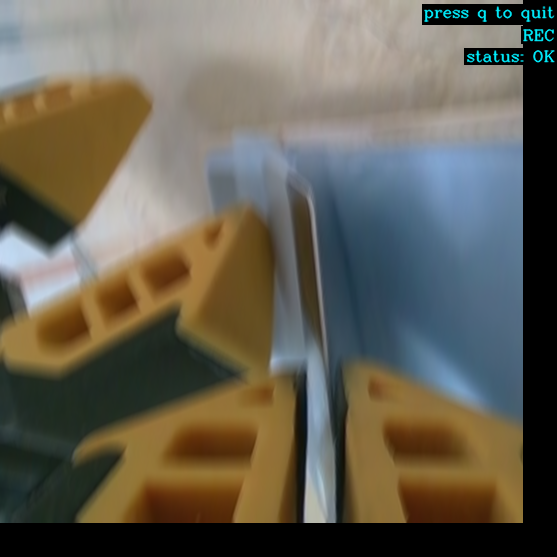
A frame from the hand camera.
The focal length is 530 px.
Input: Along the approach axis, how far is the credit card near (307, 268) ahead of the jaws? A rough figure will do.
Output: For the fingertips to be even with the credit card near (307, 268), the arm must advance 1 in.
